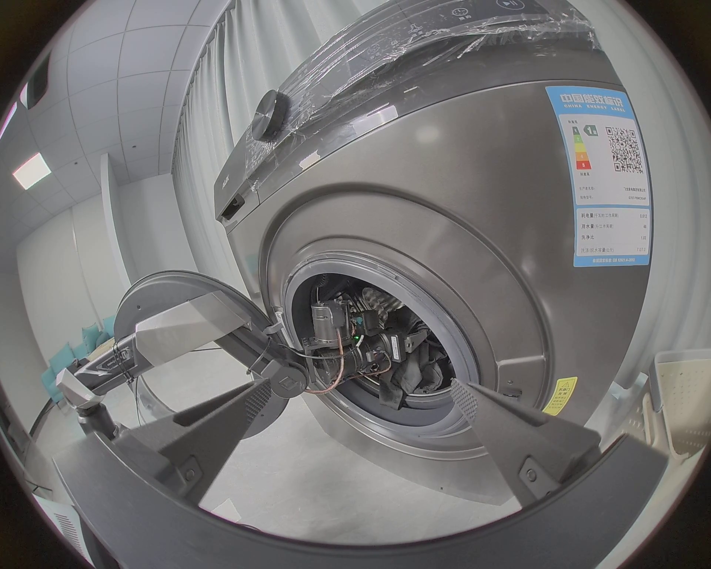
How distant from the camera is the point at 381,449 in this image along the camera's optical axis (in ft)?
1.176

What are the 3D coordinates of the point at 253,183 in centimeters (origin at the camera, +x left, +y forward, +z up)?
(13.7, 22.1, 13.5)

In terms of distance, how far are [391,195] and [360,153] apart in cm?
4.2

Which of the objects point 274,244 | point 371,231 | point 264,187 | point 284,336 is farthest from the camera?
point 284,336

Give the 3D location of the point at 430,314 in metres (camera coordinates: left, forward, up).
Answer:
(-0.065, 0.161, -0.027)

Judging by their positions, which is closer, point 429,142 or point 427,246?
point 429,142

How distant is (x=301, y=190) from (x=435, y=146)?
0.135 m

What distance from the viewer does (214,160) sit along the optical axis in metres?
1.085

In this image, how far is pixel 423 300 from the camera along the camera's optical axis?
0.161 meters

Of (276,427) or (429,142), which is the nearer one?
(429,142)

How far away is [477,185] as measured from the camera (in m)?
0.098

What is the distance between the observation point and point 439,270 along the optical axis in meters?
0.146

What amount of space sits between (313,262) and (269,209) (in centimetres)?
9.5

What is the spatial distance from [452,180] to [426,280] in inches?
3.23

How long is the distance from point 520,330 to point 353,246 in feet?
0.538

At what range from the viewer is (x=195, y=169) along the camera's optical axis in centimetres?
143.3

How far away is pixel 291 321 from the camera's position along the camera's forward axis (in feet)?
1.081

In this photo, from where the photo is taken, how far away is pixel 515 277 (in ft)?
0.353

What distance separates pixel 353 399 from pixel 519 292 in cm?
35.2

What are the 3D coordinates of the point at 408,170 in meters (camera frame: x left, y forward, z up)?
(-0.036, 0.119, 0.079)

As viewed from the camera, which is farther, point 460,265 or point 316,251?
point 316,251

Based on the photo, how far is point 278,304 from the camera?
35.1cm

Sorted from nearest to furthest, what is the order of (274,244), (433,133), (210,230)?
(433,133) < (274,244) < (210,230)
